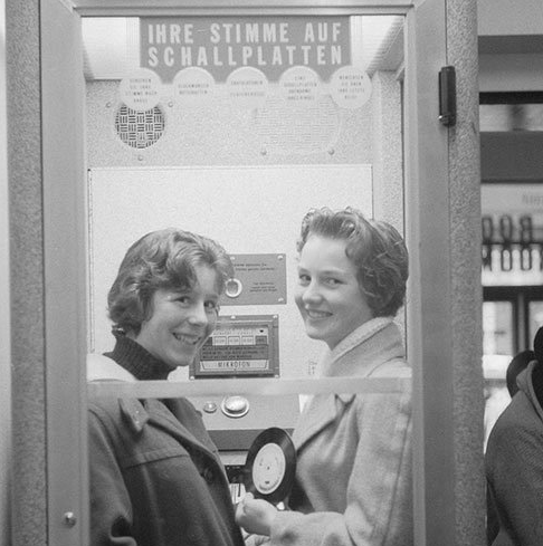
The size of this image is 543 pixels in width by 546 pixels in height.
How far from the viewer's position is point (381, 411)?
84.4 inches

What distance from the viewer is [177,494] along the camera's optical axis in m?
2.11

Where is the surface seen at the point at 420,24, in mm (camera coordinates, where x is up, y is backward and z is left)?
(506, -2184, -304)

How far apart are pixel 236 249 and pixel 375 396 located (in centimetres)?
42

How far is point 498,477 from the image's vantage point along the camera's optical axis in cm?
287

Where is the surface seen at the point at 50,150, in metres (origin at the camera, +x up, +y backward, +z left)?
(0.25, -2.13, 0.45)

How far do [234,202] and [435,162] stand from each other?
1.38 feet

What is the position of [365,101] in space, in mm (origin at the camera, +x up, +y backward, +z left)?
(354, -2200, -195)

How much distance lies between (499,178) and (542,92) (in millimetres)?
727

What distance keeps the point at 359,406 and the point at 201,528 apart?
0.41m

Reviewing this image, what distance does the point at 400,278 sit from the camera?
2170 mm

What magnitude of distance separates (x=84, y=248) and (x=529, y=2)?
155 cm

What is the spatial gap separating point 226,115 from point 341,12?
0.32 m

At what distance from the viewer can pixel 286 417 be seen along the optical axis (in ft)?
7.03

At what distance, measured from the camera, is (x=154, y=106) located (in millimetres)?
2179

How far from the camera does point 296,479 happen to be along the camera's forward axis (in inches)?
83.8

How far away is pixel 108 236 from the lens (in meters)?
2.16

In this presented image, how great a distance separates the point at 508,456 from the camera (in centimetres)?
285
